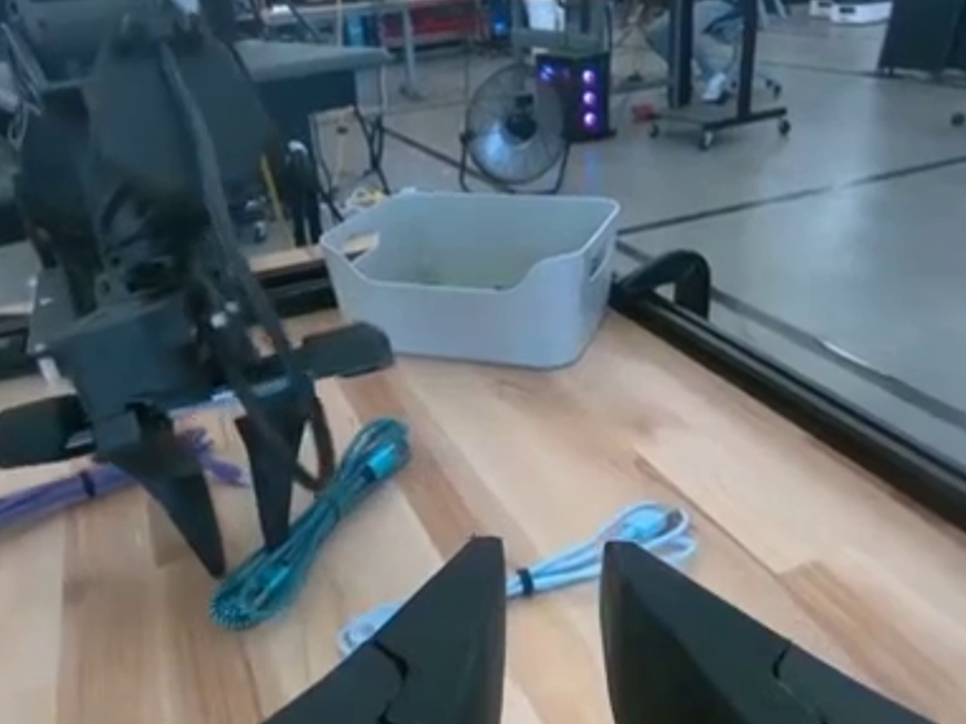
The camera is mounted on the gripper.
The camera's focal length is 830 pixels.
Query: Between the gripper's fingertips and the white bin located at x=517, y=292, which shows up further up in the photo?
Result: the white bin located at x=517, y=292
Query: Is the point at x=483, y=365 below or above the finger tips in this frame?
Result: above
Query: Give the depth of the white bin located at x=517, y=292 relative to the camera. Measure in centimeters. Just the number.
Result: 53.9
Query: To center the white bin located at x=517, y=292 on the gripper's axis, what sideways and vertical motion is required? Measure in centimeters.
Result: 1.5 right, 4.8 down
